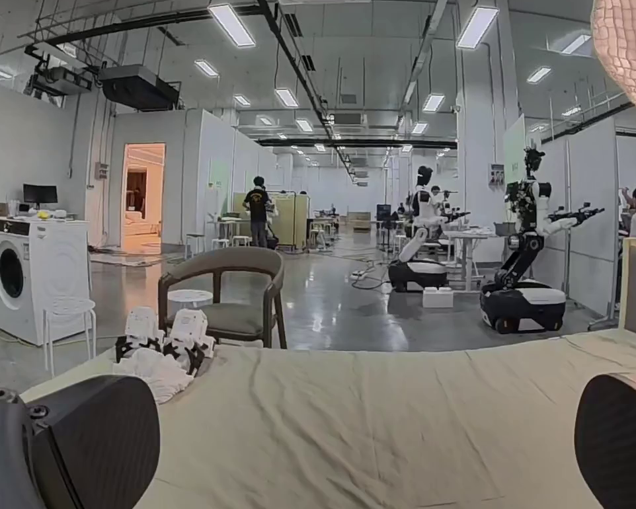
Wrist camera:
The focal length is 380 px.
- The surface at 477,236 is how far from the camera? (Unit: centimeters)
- Roughly 398.1 centimeters from the viewpoint.
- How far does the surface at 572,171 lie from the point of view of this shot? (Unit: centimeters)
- That's 315.2 centimeters.
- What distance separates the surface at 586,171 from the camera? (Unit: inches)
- 112.4 inches or so.
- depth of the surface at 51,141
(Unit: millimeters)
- Depth: 6245 millimeters.
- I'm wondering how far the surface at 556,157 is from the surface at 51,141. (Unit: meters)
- Best guess: 8.705 meters.
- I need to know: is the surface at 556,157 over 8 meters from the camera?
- No.
